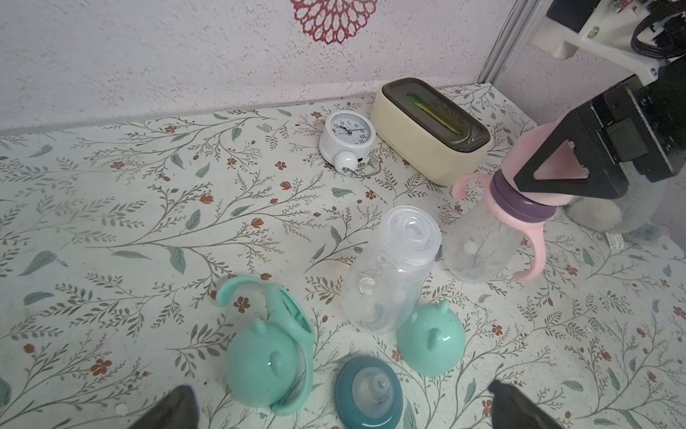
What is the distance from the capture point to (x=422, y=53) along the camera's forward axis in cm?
66.5

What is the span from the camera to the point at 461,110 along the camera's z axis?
0.53 m

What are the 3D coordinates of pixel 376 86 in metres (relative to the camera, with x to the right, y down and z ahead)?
(0.072, -0.256, 0.668)

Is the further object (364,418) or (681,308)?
(681,308)

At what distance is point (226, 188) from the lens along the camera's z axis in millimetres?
421

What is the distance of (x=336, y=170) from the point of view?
1.565ft

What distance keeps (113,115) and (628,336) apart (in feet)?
2.56

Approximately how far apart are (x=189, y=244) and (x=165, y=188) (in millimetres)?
90

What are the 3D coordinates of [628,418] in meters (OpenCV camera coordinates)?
(0.316, 0.211, 0.326)

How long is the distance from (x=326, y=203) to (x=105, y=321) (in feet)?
0.87

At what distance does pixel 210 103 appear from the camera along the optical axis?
1.761 ft

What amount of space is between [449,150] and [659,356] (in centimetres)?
36.7

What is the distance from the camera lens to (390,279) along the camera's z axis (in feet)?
0.91

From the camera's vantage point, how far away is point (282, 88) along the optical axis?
1.901 feet

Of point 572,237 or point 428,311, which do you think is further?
point 572,237

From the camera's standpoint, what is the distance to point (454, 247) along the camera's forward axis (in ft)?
1.30

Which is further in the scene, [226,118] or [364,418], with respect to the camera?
[226,118]
